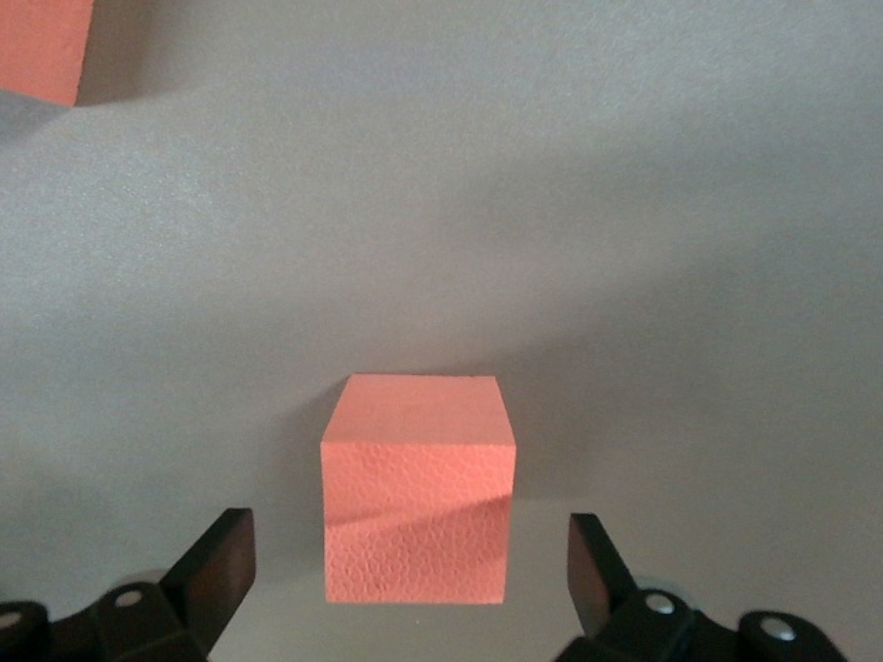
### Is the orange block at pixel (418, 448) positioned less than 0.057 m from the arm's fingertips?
yes

